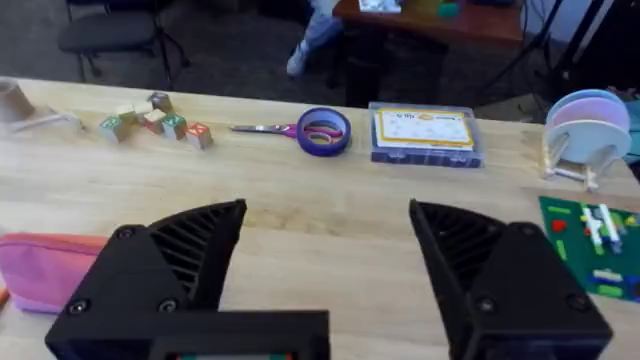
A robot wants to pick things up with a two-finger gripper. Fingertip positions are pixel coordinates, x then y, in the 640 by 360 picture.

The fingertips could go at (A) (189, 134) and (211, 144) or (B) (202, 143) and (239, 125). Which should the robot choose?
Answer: A

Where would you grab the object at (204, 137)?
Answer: [[183, 137], [210, 147]]

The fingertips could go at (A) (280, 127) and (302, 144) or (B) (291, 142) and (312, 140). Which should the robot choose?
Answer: B

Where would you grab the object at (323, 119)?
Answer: [[291, 135], [334, 137]]

